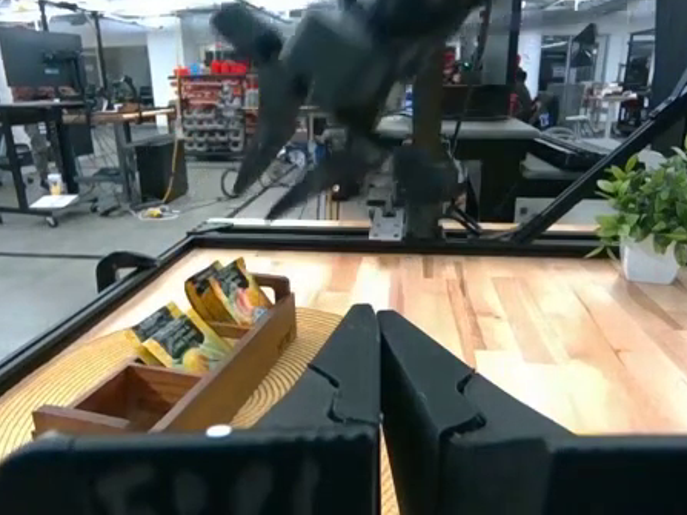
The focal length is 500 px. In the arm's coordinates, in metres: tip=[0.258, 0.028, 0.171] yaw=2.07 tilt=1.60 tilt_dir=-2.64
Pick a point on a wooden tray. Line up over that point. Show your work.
Wooden tray: at (149, 398)
Going straight down, the gripper lands: below the image
Offset right in the image ≈ -0.155 m
Offset up in the image ≈ 0.215 m
Image right, in the arm's axes = (cos(yaw), sin(yaw)) = (cos(2.07), sin(2.07)) = (-0.479, 0.878)
Image up, in the arm's axes = (-sin(yaw), cos(yaw)) = (-0.878, -0.479)
Move = offset right × image right + offset up × image up = -0.155 × (-0.479, 0.878) + 0.215 × (-0.878, -0.479) = (-0.115, -0.239) m
Target = tip + move = (0.258, 0.028) + (-0.115, -0.239) = (0.143, -0.211) m
Distance to move = √((-0.115)² + (-0.239)²) = 0.265 m
Lined up before moving (within 0.02 m)? 0.265 ≥ 0.02, so no
